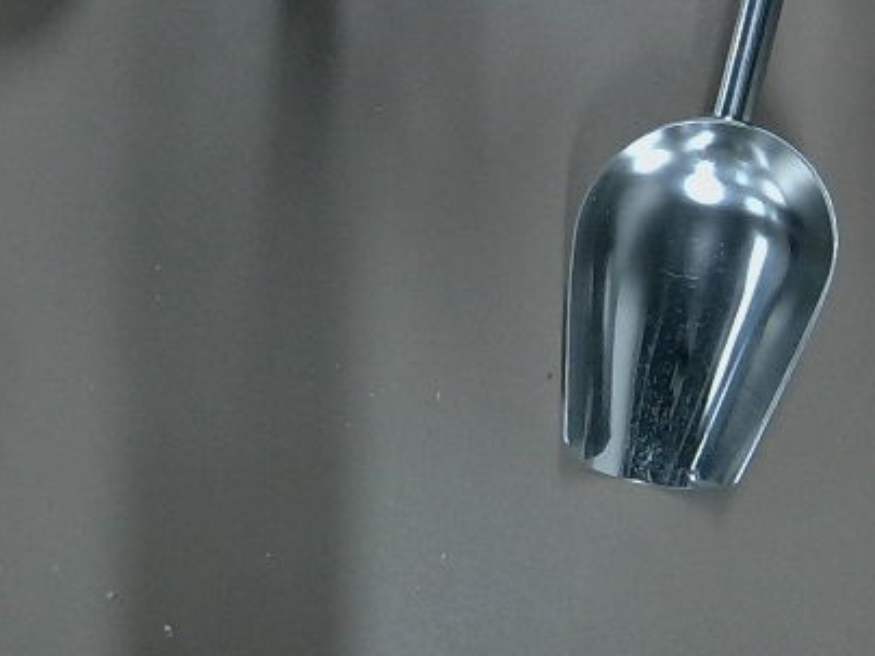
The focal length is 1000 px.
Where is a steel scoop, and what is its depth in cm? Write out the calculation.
Location: (702, 299)
Endpoints: (633, 143), (836, 231)
Span in pixels = √((836 − 633)² + (231 − 143)²) = 221 px
True span ≈ 8.2 cm
Depth = focal length × true span ÷ span in pixels = 1000 × 8.2 ÷ 221 = 37.1 cm
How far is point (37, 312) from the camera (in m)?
0.407
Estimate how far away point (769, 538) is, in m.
0.406
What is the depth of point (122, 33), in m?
0.415
